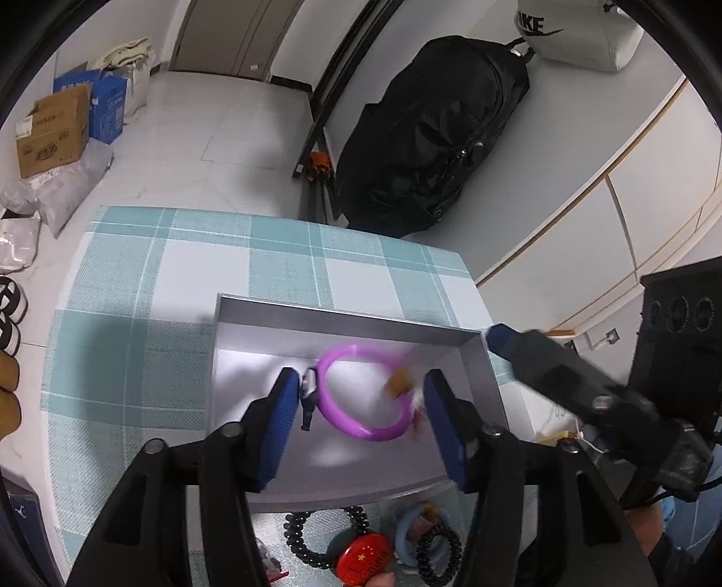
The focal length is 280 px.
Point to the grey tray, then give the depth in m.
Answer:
(352,316), 0.153 m

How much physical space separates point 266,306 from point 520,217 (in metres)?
0.404

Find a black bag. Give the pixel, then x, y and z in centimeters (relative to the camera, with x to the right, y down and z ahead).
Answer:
[429,135], at (10.4, -25.8, 35.0)

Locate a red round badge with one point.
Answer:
(363, 557)

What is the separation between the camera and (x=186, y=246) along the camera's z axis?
188mm

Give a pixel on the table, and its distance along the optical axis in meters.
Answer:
(135, 280), 0.152 meters

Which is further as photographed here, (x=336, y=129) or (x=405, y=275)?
(x=336, y=129)

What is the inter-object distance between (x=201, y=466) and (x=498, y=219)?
48.2cm

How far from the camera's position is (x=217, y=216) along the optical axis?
0.715 ft

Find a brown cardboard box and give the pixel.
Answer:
(50, 131)

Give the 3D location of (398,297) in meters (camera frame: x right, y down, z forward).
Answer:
(0.037, -0.010, 0.271)

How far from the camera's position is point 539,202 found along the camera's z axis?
0.335 m

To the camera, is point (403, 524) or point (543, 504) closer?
point (543, 504)

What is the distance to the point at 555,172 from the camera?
0.996 feet

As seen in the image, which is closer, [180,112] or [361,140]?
[361,140]

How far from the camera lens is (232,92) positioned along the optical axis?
4.092ft

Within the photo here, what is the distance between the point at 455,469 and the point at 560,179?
0.425m

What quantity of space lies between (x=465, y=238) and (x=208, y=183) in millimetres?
846

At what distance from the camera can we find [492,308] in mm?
590

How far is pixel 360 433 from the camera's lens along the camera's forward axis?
111 millimetres

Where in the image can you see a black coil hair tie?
(437, 557)

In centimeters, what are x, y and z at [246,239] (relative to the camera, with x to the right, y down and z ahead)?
(-9.8, -6.0, 22.2)

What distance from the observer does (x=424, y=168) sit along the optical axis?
39.3cm
